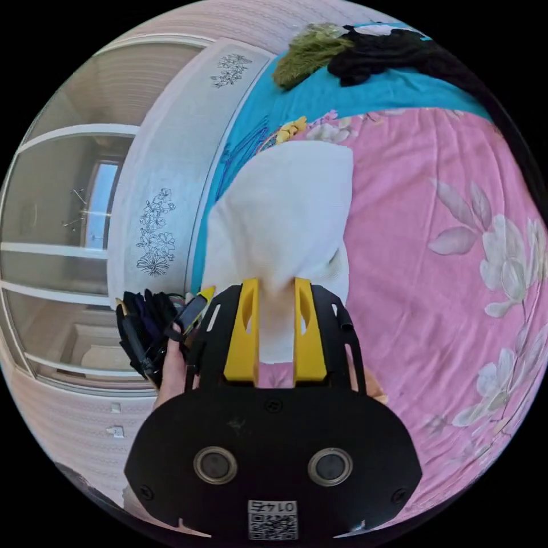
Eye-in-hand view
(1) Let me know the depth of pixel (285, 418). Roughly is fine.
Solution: Somewhere near 4 centimetres.
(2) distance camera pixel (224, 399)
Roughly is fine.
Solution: Somewhere near 5 centimetres.
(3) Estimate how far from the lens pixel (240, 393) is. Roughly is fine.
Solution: The depth is 5 centimetres.
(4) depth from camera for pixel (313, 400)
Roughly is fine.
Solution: About 5 centimetres from the camera.
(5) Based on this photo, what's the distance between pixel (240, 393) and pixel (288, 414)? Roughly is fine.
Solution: I get 2 centimetres.
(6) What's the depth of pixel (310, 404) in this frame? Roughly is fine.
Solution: The camera is 4 centimetres from pixel (310, 404).
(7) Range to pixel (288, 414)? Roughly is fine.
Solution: Its depth is about 4 centimetres.
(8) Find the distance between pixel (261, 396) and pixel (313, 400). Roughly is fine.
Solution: I'd say 2 centimetres.
